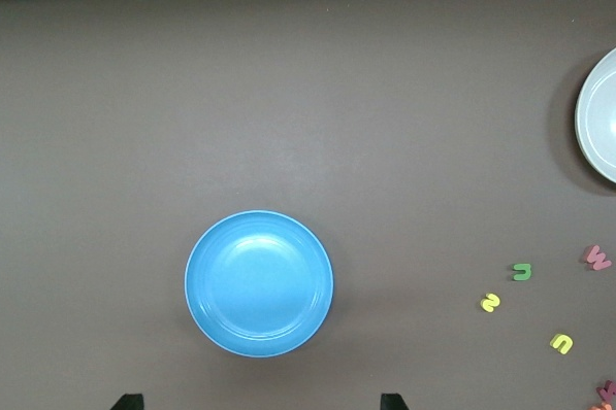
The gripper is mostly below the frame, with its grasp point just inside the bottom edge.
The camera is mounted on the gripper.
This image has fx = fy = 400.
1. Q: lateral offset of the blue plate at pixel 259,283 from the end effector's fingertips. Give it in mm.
Probably 31 millimeters left.
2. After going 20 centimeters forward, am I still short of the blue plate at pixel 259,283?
yes
